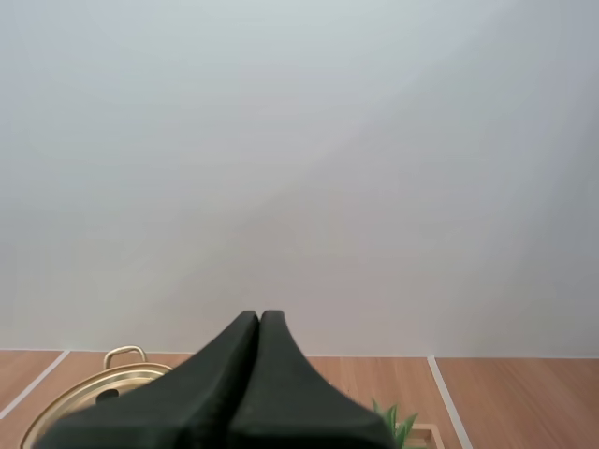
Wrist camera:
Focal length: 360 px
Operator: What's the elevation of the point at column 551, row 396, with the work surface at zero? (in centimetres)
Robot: Approximately 0.0 centimetres.
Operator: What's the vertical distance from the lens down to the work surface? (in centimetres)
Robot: Approximately 38.9 centimetres.
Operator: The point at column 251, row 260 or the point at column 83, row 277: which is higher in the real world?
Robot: The point at column 251, row 260.
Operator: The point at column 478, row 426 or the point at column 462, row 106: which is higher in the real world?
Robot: The point at column 462, row 106.
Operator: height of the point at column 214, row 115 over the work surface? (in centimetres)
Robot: Approximately 37.8 centimetres.
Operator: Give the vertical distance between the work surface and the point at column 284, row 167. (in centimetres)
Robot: Approximately 30.8 centimetres.
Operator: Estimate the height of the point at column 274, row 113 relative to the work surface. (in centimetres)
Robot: Approximately 37.8 centimetres.
